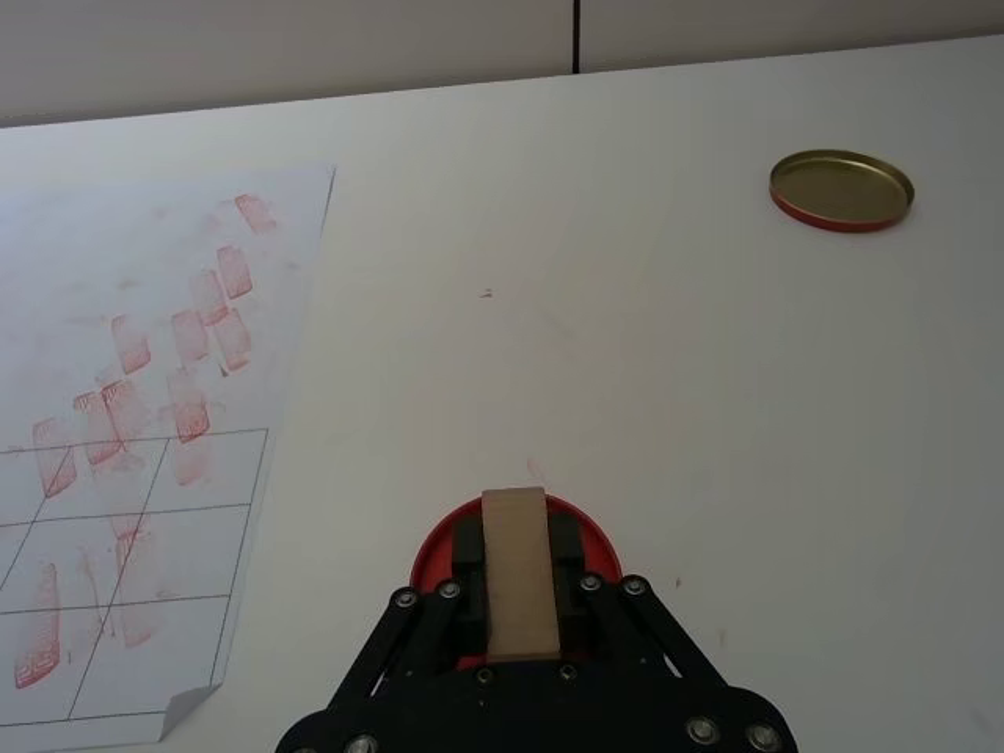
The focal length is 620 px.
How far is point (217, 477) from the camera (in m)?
0.235
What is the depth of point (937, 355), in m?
0.247
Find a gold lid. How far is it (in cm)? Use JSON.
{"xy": [843, 189], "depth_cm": 30.7}
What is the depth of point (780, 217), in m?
0.301
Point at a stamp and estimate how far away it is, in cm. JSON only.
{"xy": [518, 579], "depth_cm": 15.4}
